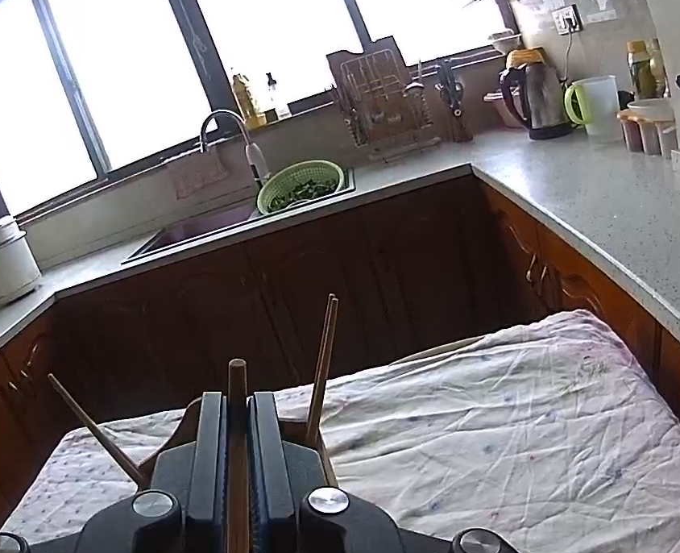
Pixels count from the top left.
From the look of it, point (587,17) is 1.28 metres from the camera.
Checking point (184,200) against point (592,502), the farther from the camera turns out to be point (184,200).
Point (587,17) and point (13,111) sit about 2.52 metres from each other.
Between point (413,46) and point (607,71), the one that lies farther from the camera is point (413,46).
